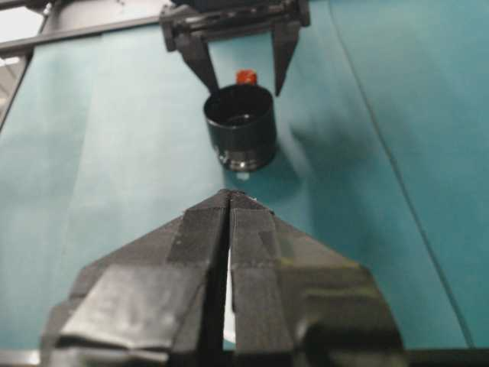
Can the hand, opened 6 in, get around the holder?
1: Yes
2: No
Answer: 1: Yes
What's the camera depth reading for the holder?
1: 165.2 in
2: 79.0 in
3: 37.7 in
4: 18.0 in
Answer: 4: 18.0 in
